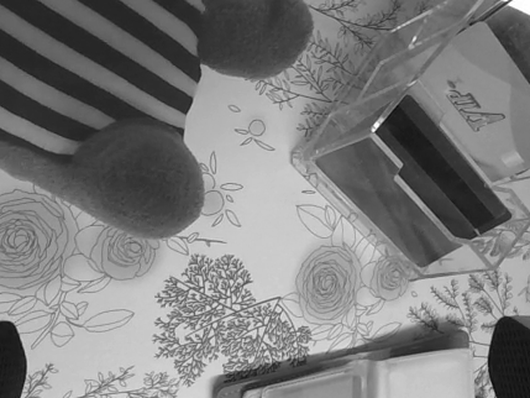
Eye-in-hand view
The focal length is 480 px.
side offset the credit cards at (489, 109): right 11.7 cm
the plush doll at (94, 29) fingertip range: 9.7 cm
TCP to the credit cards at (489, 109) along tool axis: 15.4 cm
